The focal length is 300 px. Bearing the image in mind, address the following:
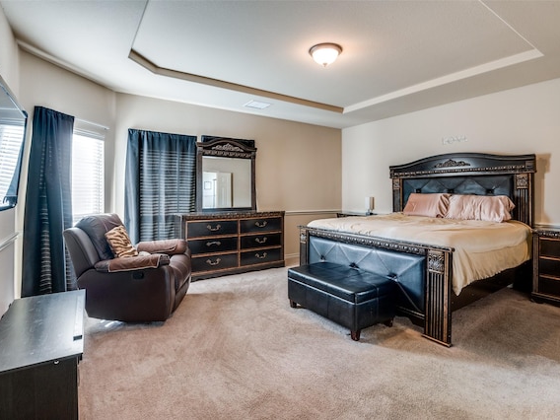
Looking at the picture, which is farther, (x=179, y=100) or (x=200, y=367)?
(x=179, y=100)

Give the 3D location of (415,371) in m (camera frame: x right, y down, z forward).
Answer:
(0.94, 1.11, 2.08)

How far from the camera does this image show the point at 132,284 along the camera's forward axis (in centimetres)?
277

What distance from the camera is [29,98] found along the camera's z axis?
3096 millimetres

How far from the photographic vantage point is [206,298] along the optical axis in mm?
3586

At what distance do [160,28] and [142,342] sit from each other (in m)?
2.70

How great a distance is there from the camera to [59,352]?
1.35 m

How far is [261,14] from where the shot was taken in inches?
96.7

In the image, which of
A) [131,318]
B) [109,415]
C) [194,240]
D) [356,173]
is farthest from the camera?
[356,173]

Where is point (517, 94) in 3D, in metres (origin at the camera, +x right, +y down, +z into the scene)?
(3.14, -1.53, 3.95)

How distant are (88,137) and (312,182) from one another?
381 centimetres

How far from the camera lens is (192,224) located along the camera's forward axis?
4.29m

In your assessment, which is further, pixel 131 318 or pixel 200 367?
pixel 131 318

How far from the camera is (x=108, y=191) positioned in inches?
165

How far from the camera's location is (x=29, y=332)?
158 centimetres

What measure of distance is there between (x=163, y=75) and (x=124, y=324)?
2747 millimetres

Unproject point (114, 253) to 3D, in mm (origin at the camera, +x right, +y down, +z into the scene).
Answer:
(-1611, 429, 2998)

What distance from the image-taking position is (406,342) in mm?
2478

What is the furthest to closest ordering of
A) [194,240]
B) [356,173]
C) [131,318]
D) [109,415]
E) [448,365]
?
1. [356,173]
2. [194,240]
3. [131,318]
4. [448,365]
5. [109,415]

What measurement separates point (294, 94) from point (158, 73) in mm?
1830

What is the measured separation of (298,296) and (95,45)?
3.08 metres

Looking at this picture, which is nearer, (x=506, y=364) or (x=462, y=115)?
(x=506, y=364)

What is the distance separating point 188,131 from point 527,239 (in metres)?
4.77
